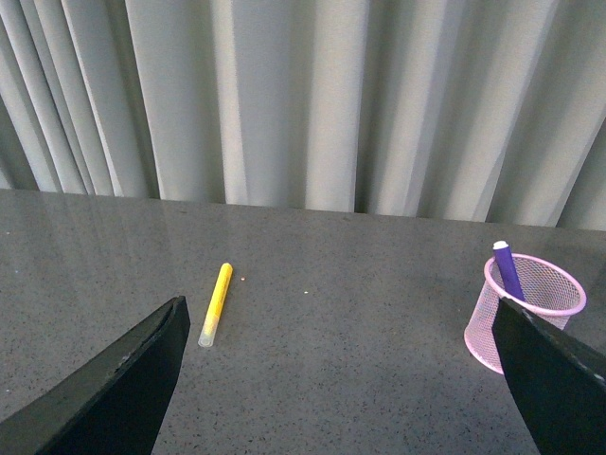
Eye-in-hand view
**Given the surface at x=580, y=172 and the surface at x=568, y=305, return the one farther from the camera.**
surface at x=580, y=172

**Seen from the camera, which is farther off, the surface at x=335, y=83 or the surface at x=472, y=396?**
surface at x=335, y=83

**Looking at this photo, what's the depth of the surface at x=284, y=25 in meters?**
0.531

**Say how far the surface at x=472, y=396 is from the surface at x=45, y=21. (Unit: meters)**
0.694

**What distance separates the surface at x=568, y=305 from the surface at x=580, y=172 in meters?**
0.396

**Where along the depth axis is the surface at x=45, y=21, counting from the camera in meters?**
0.508

